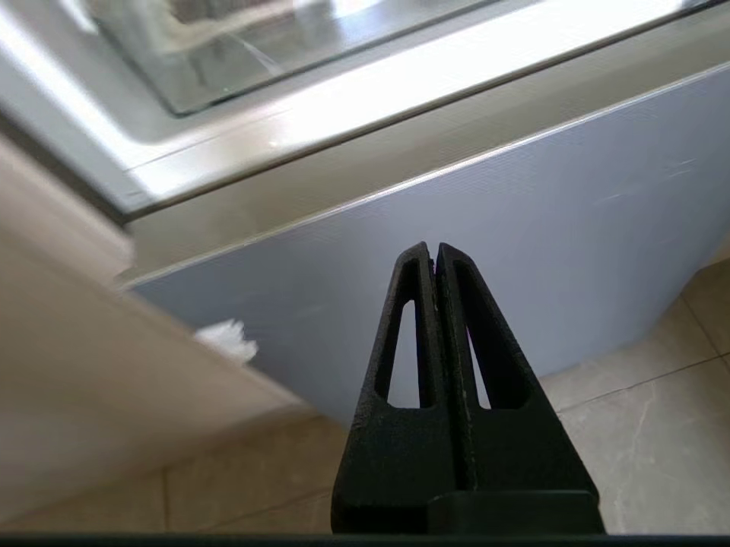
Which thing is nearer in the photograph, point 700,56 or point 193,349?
point 700,56

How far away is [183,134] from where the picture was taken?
374 millimetres

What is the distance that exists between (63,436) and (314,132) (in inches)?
28.20

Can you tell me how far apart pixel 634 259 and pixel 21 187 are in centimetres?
65.0

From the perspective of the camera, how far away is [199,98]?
0.368m

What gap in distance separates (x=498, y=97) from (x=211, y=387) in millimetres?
635

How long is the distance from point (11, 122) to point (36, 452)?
690mm

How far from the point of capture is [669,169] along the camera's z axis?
45.8 centimetres

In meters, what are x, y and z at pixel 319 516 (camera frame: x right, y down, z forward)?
(-0.092, 0.498, 1.018)

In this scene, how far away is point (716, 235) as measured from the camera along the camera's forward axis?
24.49 inches

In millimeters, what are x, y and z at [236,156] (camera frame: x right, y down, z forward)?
(-101, -92, 398)

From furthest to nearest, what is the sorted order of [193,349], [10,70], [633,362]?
[633,362] > [193,349] > [10,70]

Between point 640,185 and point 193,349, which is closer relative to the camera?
point 640,185

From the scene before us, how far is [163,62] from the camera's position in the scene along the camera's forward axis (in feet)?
1.170

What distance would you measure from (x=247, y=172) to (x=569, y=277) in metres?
0.411

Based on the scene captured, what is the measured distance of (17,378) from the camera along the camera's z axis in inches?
24.75

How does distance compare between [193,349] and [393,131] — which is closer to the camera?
[393,131]

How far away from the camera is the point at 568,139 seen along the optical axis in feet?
1.254

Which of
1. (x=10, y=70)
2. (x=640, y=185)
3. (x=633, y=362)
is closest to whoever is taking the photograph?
(x=10, y=70)

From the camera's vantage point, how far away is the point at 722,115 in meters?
0.406

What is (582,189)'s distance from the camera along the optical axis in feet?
1.462

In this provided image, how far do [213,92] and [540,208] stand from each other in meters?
0.296

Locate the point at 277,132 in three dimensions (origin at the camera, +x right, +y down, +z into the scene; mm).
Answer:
(-68, -110, 389)
